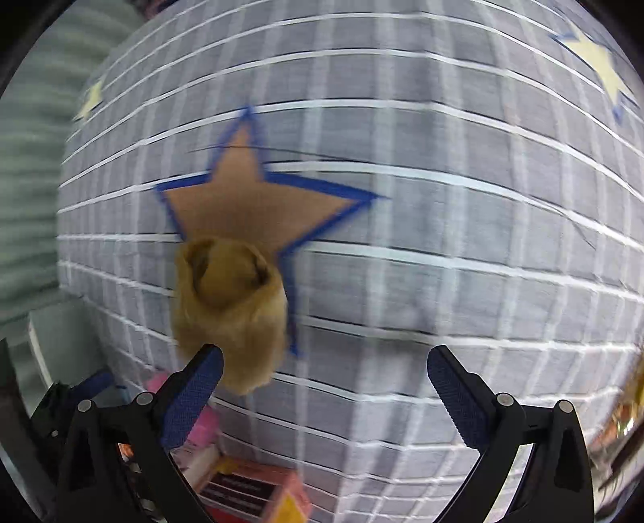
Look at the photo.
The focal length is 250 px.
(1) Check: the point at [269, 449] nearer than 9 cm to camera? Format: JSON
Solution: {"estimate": false}
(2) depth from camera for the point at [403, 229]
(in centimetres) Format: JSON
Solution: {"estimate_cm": 11.0}
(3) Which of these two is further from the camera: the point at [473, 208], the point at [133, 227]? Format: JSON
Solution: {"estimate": "point at [133, 227]"}
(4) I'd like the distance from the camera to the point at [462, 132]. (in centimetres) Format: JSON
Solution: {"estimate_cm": 9.3}
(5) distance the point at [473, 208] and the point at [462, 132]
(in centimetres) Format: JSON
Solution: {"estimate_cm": 3.9}
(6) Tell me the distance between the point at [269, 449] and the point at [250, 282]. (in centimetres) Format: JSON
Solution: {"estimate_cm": 13.9}
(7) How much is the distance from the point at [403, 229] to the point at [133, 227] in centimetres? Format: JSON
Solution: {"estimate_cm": 19.9}
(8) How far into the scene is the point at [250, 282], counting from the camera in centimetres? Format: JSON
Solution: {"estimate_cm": 12.0}
